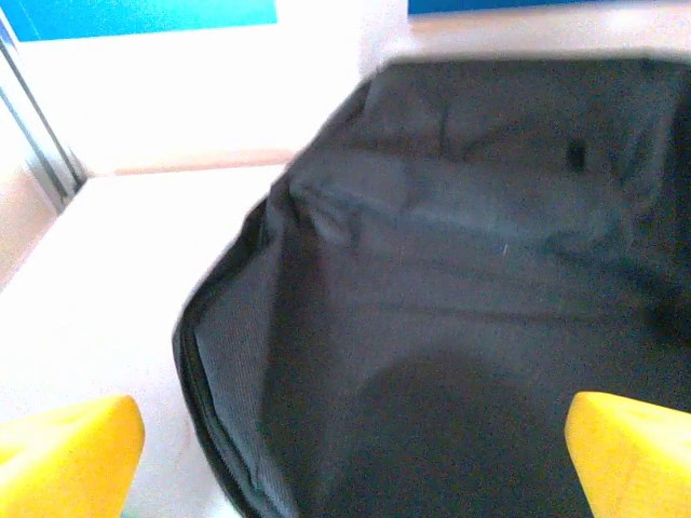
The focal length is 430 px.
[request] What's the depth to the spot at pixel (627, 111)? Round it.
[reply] roughly 29 cm
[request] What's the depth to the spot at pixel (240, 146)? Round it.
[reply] roughly 48 cm
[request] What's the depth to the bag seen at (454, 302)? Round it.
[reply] roughly 24 cm
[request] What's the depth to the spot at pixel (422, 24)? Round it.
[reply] roughly 41 cm
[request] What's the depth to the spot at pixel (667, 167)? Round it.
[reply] roughly 26 cm
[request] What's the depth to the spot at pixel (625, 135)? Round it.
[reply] roughly 28 cm
